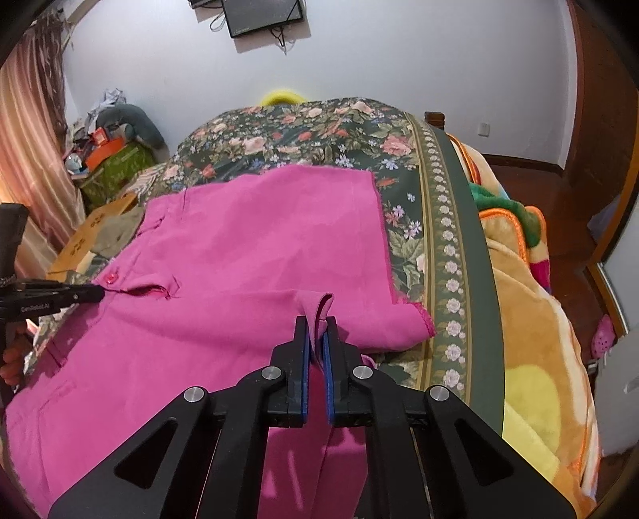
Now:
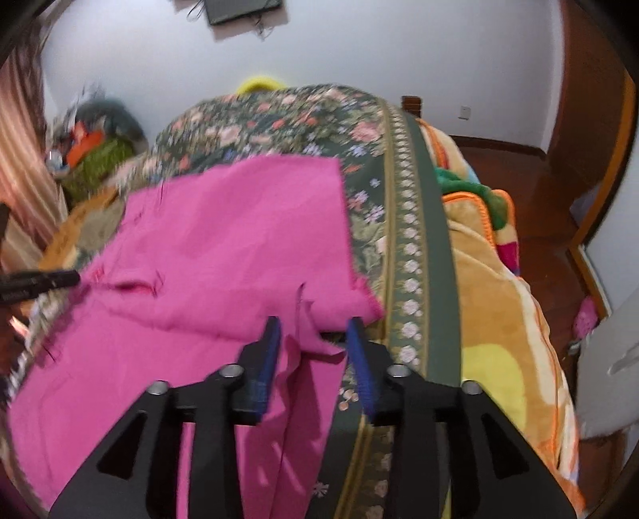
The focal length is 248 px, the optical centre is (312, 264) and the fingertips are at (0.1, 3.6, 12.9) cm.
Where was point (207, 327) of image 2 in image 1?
[230, 339]
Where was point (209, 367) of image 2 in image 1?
[236, 375]
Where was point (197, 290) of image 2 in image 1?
[220, 299]
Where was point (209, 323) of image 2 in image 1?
[233, 335]
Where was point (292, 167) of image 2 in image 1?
[325, 178]
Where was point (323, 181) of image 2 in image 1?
[358, 193]
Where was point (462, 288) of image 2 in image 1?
[503, 309]
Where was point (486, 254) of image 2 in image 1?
[521, 272]
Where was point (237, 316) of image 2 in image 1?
[265, 329]
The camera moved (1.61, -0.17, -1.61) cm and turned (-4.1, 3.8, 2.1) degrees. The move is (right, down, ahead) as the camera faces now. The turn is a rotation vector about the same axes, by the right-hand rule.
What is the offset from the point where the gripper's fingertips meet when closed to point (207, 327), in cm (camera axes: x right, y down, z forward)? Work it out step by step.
Same point in image 1: (230, 339)
Lens distortion: too large to triangulate
Estimated depth: about 16.2 cm
Right of the camera: about -7.6 cm
Down from the camera: about 4.6 cm
From the fingertips = (right, down, depth) - fingertips = (-7.6, 4.6, 16.2) - (0.1, 3.6, 12.9) = (-7.7, 1.0, 3.3) cm
Would the fingertips close on that exact spot? no
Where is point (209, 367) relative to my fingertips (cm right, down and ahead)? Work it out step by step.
Same point in image 1: (236, 375)
Lens distortion: too large to triangulate
Estimated depth: about 14.6 cm
Right of the camera: about -7.0 cm
Down from the camera: about 6.9 cm
From the fingertips = (right, down, depth) - fingertips = (-7.0, 6.9, 14.6) - (0.1, 3.6, 12.9) = (-7.1, 3.3, 1.7) cm
Would the fingertips close on that exact spot? no
